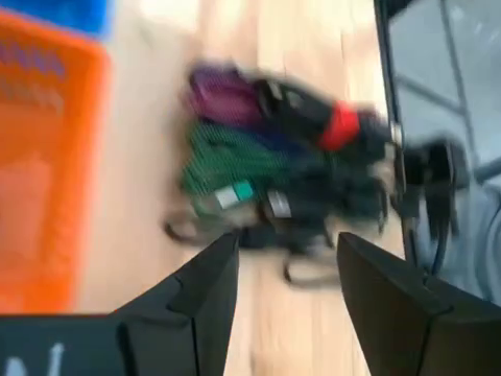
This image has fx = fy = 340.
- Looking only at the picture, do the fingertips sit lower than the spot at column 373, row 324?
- No.
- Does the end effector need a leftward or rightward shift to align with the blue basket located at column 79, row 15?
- Left.
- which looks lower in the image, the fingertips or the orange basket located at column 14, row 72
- The fingertips.
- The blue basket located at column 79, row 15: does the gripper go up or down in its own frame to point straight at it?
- Up.
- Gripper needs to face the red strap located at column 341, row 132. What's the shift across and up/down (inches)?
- 1.7 inches right; 0.6 inches up.
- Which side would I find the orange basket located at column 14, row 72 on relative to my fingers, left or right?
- Left.
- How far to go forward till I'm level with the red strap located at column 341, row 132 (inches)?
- 4.9 inches.
